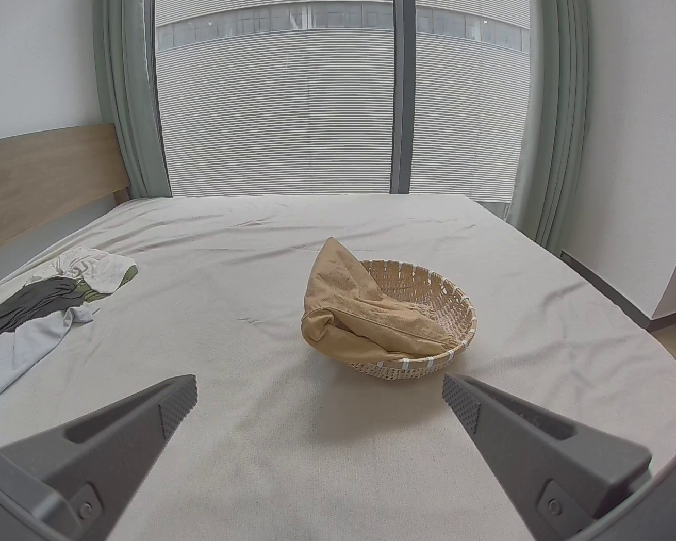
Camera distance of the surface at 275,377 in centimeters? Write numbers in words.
Thirty-nine centimetres.

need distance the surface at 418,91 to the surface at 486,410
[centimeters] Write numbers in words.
One hundred forty-seven centimetres.

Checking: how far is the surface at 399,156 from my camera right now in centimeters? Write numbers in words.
One hundred thirty-one centimetres.

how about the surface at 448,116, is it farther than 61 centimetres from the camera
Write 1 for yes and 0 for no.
1

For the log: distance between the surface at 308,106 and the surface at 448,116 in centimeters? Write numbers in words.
Seventy-four centimetres.

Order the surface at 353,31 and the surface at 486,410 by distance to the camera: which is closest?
The surface at 486,410.

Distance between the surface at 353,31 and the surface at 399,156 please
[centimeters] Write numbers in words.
Seventy-one centimetres.

